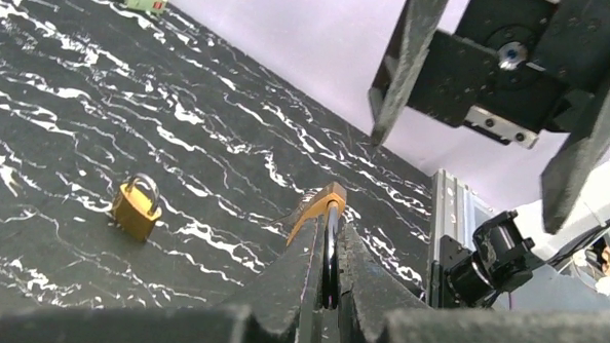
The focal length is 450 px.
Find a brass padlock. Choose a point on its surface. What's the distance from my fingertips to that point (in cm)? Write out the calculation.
Where the fingertips would meet: at (329, 231), depth ~ 14.9 cm
Brass padlock: at (138, 211), depth ~ 42.2 cm
Forward = object depth - fingertip depth = 42.2 - 14.9 = 27.3 cm
Right of the fingertips ~ -18.7 cm
Down from the fingertips ~ 1.3 cm
Distance = sqrt(forward**2 + right**2 + down**2) = sqrt(27.3**2 + (-18.7)**2 + 1.3**2) = 33.1 cm
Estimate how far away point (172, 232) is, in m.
0.471
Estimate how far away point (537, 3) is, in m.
0.245
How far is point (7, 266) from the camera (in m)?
0.365
